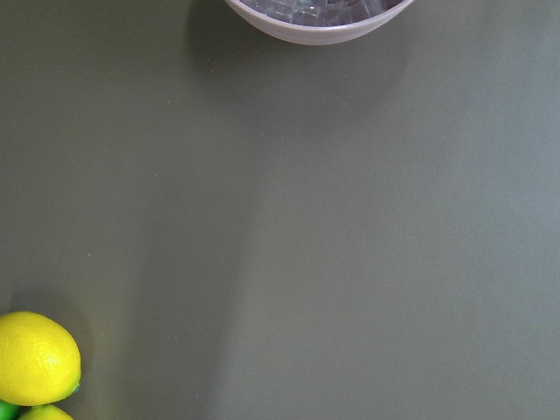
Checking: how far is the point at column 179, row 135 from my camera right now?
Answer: 14.6 inches.
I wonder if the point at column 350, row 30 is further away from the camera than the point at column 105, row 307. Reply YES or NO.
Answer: NO.
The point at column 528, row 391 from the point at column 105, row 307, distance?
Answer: 15.5 inches.
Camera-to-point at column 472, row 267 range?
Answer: 14.5 inches.
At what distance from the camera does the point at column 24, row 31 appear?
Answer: 14.7 inches.
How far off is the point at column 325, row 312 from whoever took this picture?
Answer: 14.5 inches.
